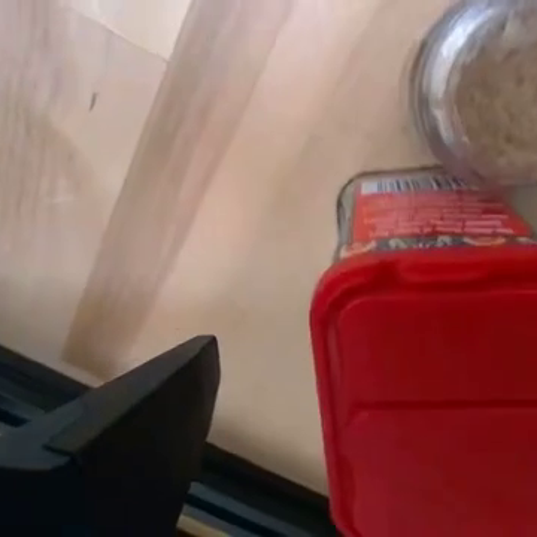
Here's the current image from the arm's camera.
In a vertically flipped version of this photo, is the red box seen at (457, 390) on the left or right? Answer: right
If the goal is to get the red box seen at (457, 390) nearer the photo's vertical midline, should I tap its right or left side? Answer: right
